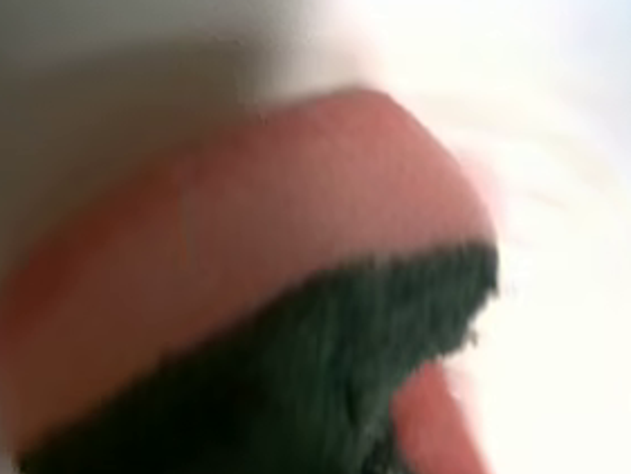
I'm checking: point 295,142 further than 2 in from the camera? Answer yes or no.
yes

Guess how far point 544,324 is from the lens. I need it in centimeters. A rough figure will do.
11 cm

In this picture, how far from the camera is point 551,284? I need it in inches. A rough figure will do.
4 in

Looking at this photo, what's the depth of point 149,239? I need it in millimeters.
85 mm

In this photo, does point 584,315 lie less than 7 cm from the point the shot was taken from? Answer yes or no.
no

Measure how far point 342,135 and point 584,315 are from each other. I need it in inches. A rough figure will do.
2 in

